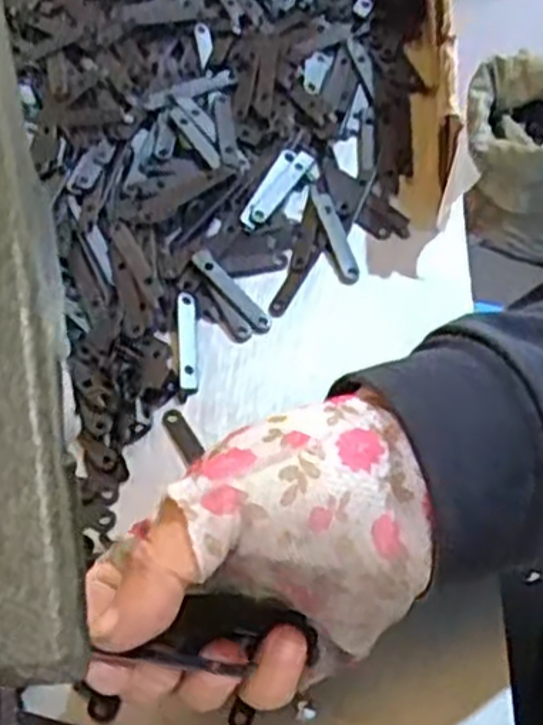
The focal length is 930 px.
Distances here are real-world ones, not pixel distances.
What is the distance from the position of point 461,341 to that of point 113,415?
162mm

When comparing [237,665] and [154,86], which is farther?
[154,86]

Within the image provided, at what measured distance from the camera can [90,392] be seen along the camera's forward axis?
0.40 m

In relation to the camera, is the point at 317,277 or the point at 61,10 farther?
the point at 61,10

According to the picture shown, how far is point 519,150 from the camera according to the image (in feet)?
4.34

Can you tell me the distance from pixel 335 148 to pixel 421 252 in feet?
0.26

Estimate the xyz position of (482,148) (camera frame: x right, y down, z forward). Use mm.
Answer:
(307, -302, 1386)

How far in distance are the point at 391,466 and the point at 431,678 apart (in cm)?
10.3

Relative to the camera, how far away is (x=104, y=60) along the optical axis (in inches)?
20.16

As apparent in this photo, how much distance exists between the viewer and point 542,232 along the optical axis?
1426 millimetres

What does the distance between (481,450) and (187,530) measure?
0.294 ft

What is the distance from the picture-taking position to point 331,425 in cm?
27.2

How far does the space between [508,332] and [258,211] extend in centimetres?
18.8

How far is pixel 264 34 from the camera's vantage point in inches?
20.69

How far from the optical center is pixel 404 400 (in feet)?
0.90

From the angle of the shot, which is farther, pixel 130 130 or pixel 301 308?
pixel 130 130

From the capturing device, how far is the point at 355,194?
46.1cm

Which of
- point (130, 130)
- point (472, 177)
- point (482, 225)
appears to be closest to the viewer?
point (472, 177)

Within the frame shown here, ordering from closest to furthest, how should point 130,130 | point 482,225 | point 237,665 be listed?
1. point 237,665
2. point 130,130
3. point 482,225

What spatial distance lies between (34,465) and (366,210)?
314mm

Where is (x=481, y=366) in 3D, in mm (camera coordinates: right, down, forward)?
(64, 2, 283)

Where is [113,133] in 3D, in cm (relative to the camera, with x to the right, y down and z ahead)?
(-7.7, -11.0, 48.6)

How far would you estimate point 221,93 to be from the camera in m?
0.50
